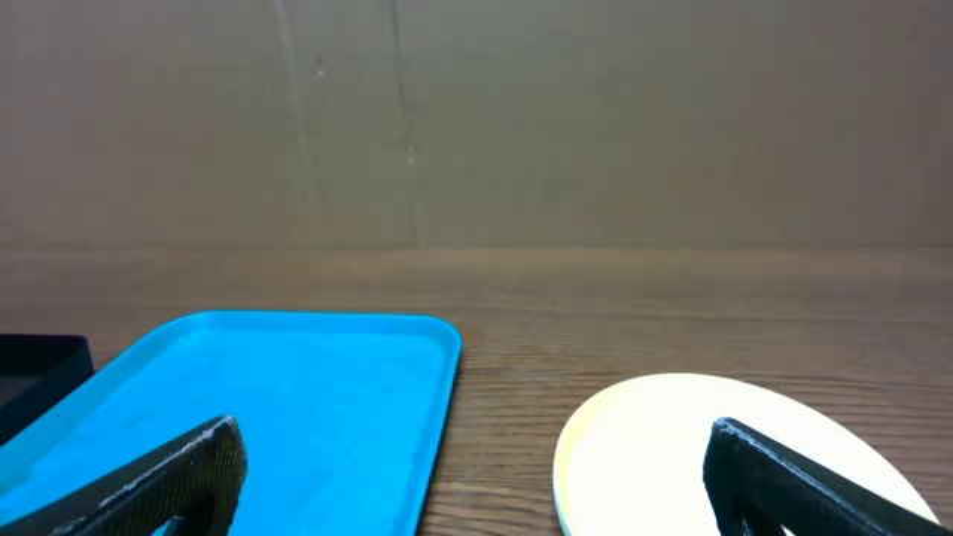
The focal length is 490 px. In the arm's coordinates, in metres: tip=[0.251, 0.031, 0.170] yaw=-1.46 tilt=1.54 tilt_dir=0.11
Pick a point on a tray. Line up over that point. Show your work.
Tray: pixel (268, 402)
Going straight down, the gripper lands: below the image
Offset right in the image: about -0.172 m
Offset up in the image: about 0.220 m
Image right, in the arm's axes = (cos(yaw), sin(yaw)) = (cos(-1.46), sin(-1.46)) = (0.111, -0.994)
Image up, in the arm's axes = (-sin(yaw), cos(yaw)) = (0.994, 0.111)
Move = offset right * image right + offset up * image up = -0.172 * (0.111, -0.994) + 0.220 * (0.994, 0.111) = (0.200, 0.195) m
Target = tip + move = (0.251, 0.031) + (0.200, 0.195) = (0.451, 0.226) m
Length of the move = sqrt(0.200^2 + 0.195^2) = 0.279 m
Lined up before moving (within 0.02 m)? 0.279 >= 0.02, so no
